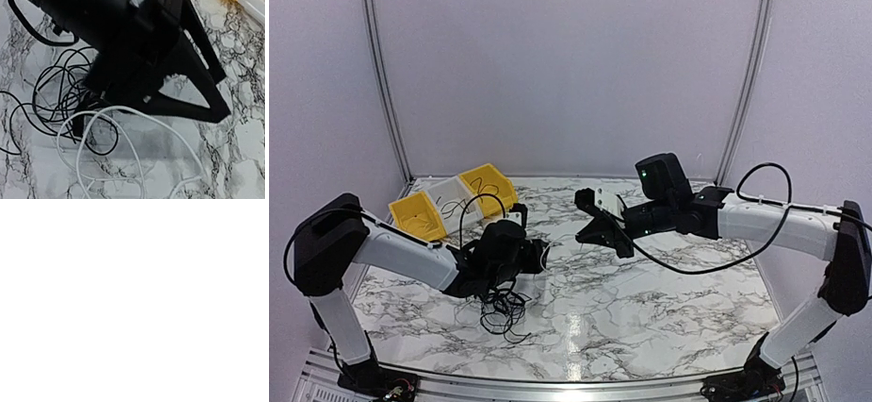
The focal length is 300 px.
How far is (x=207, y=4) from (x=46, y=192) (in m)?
0.37

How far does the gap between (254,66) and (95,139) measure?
24.5cm

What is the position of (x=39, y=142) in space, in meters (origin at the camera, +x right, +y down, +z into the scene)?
(-0.102, 0.047, 0.316)

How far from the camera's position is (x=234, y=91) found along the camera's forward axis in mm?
379

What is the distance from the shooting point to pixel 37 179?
29.5 cm

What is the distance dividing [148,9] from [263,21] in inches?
12.62

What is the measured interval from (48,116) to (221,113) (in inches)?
7.94

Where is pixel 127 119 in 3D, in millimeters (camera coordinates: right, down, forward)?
(-5, 23, 342)

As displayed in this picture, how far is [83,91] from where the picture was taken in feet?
1.15

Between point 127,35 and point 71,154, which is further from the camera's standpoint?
point 71,154

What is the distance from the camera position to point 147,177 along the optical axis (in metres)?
0.31

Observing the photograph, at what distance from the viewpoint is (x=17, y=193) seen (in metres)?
0.28

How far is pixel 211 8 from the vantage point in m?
0.46

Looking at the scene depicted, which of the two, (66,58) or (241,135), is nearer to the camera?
(241,135)

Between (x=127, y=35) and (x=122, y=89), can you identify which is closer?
(x=127, y=35)

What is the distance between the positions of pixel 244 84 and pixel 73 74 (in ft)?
0.74

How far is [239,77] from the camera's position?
1.285 feet

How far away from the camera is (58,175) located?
30.0 centimetres

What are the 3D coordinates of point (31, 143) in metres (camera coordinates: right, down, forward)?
(-0.111, 0.048, 0.315)

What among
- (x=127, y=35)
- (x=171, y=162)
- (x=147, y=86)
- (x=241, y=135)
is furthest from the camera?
(x=241, y=135)

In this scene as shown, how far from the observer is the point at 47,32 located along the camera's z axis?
15.74 inches

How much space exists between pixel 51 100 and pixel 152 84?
7.42 inches

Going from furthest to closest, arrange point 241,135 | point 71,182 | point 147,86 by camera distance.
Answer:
1. point 241,135
2. point 71,182
3. point 147,86
